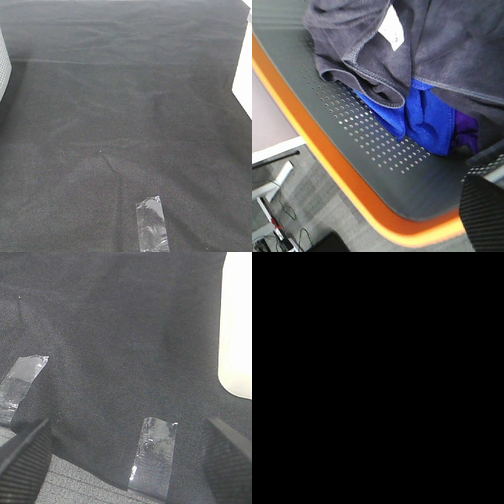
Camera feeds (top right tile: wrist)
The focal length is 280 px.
**Tell me whether the towel at pixel (x=466, y=51) sits left of the fingers. Format: JSON**
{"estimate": false}

**How far should I advance the hand so its fingertips are level with the towel at pixel (x=466, y=51) (millimeters)? Format: JSON**
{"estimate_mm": 200}

**image from the wrist: is it up or down to get on the towel at pixel (x=466, y=51)
Format: JSON**
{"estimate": "up"}

